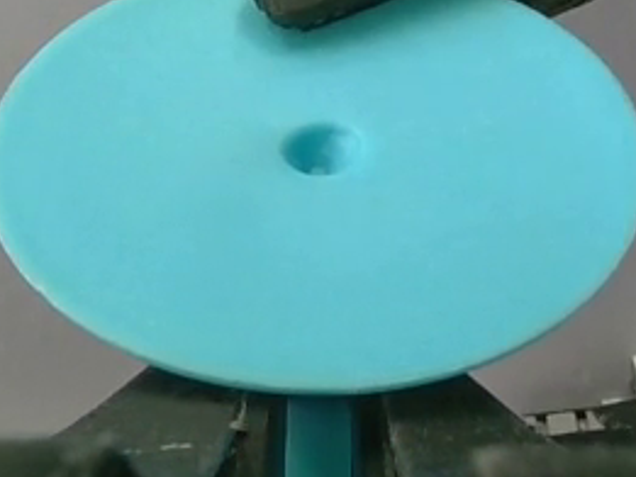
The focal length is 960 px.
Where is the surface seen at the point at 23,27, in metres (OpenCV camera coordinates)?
(-0.178, -0.127, 0.570)

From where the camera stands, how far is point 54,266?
9.7cm

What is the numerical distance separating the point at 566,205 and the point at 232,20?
0.050 m

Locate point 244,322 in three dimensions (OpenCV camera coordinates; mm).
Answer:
(-7, 8, 94)

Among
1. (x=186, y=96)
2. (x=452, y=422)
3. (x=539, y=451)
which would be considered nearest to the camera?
(x=539, y=451)

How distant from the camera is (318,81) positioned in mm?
118

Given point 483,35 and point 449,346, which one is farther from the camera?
point 483,35

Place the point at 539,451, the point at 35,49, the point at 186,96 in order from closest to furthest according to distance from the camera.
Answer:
the point at 539,451
the point at 186,96
the point at 35,49

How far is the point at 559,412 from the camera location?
73.5 cm

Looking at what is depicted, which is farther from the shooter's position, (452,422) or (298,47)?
(298,47)

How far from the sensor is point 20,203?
10.2 cm

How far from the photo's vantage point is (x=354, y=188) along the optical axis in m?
0.107

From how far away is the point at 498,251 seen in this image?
10.0 cm

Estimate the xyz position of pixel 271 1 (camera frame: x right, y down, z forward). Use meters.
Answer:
(-0.006, -0.030, 0.119)

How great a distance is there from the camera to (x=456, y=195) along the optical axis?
0.105m

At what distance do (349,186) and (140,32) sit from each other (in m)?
0.036

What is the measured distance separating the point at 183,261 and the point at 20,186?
0.021 m

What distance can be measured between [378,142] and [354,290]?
0.022 metres

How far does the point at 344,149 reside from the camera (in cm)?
11.4

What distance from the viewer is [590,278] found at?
0.315ft

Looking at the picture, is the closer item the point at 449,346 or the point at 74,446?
the point at 74,446
